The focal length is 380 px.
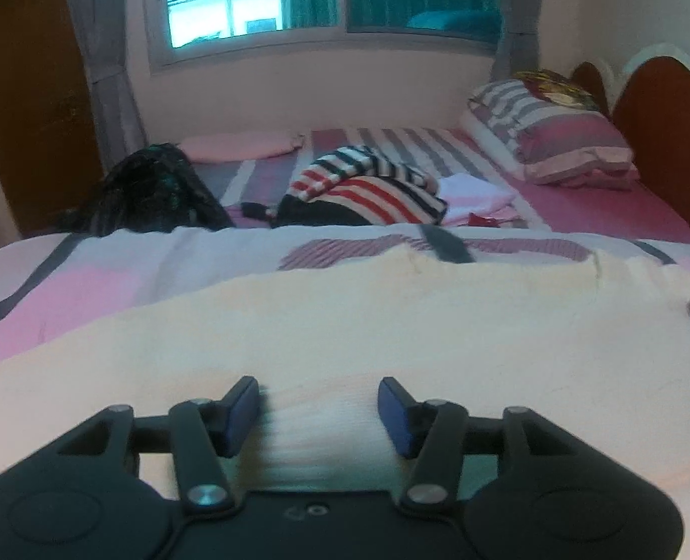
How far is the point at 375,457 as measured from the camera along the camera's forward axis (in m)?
0.13

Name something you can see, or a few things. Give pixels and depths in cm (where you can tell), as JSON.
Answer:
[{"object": "striped pillow", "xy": [553, 135], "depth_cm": 101.1}, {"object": "brown headboard", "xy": [659, 109]}, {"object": "striped bedsheet", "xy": [408, 144], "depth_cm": 136.8}, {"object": "cream cloth", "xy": [378, 330], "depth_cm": 18.2}]

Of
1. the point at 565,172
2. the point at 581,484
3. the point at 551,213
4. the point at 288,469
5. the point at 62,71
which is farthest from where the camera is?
the point at 62,71

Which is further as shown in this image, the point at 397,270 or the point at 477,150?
the point at 477,150

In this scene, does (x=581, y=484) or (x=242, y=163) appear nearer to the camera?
(x=581, y=484)

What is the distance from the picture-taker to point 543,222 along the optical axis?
86.5 cm

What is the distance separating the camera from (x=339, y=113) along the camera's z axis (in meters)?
1.55

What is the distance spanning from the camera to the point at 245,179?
112.2 cm

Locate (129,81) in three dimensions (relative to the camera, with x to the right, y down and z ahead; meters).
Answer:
(-0.951, -0.920, 1.305)

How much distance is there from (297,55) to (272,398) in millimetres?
1628

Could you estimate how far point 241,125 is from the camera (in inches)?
60.18

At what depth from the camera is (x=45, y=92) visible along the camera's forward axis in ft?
3.93

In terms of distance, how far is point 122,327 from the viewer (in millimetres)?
181

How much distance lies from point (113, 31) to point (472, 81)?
162.6cm

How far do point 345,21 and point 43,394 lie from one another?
1.74m

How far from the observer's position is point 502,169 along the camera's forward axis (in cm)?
116.4

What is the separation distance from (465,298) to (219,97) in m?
1.61

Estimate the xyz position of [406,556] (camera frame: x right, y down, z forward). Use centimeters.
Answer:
(1.0, 4.1, 4.4)
